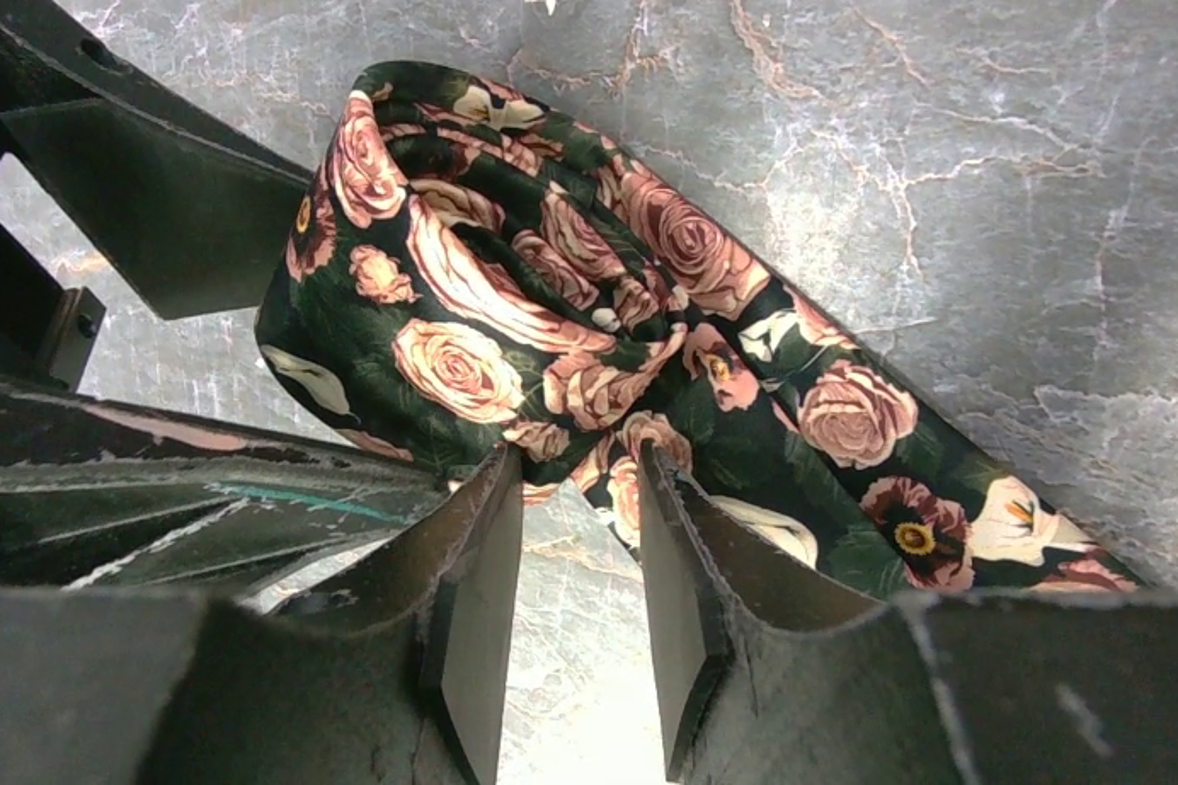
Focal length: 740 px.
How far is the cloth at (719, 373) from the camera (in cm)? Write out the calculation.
Actual span ≈ 13.5 cm
Endpoints: (297, 216), (1032, 491)
Apparent span = √((1032 - 297)² + (491 - 216)²) = 785 px
Distance = focal length · actual span / apparent span = 740 · 13.5 / 785 = 12.7 cm
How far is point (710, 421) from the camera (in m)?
0.144
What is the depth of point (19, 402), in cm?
10.5
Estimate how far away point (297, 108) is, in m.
0.215
